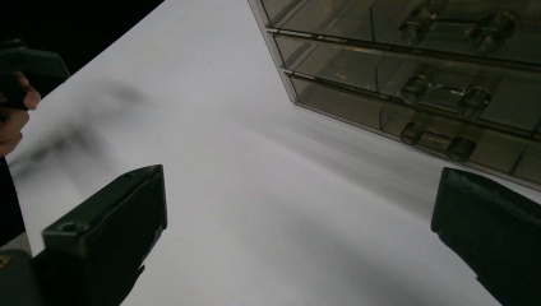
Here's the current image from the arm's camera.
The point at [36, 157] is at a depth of 37 cm.
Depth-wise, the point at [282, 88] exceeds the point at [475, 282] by 13 cm.
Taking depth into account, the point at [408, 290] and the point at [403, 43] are 12 cm apart.
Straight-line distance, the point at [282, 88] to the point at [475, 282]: 19 cm.
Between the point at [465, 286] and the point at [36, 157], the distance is 47 cm.
